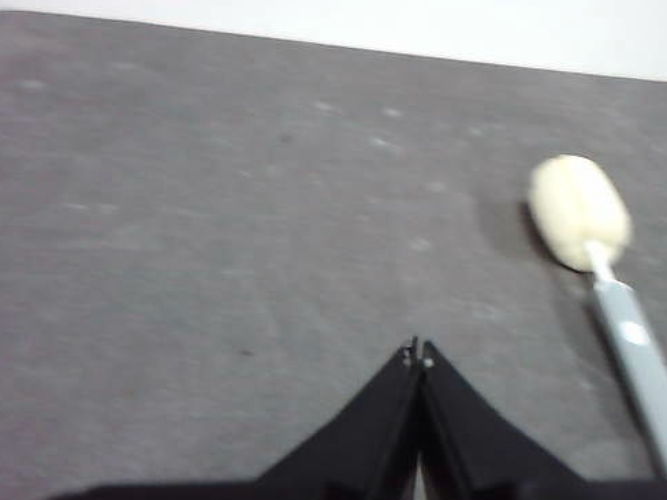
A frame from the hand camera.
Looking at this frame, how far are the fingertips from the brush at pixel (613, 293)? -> approx 23.4 cm
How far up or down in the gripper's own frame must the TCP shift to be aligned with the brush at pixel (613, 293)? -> down by 7.6 cm
